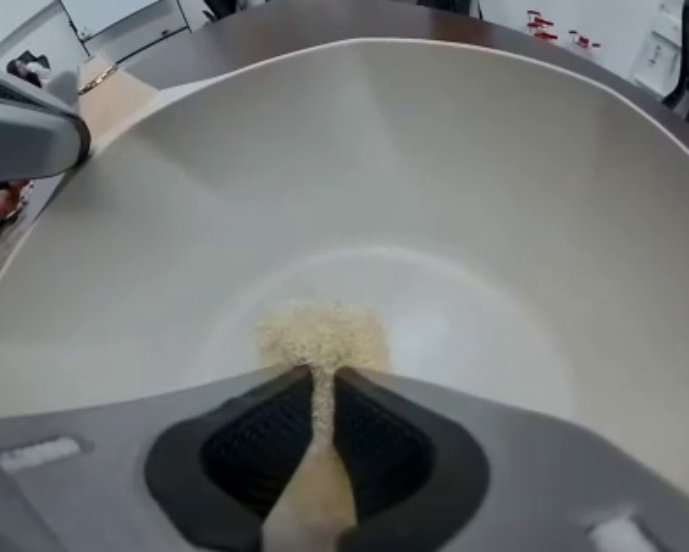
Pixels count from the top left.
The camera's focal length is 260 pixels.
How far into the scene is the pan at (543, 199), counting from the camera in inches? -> About 4.3 inches
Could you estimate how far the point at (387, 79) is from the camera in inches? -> About 4.2 inches
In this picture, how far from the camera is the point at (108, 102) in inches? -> About 3.8 inches
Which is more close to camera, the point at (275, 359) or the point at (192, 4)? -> The point at (275, 359)
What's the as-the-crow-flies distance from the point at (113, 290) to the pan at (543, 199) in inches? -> About 8.6 inches
